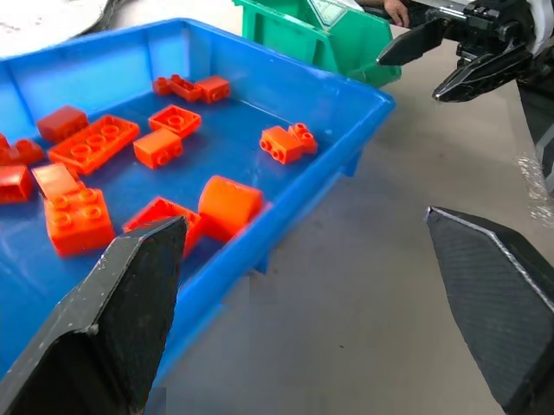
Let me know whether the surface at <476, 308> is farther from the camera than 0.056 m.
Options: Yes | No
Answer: Yes
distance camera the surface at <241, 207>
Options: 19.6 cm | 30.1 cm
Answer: 19.6 cm
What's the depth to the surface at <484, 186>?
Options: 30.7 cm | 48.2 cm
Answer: 30.7 cm
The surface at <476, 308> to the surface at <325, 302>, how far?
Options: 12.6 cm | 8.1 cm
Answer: 12.6 cm
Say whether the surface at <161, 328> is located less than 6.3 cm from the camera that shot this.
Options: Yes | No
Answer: No
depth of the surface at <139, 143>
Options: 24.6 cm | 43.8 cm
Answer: 24.6 cm
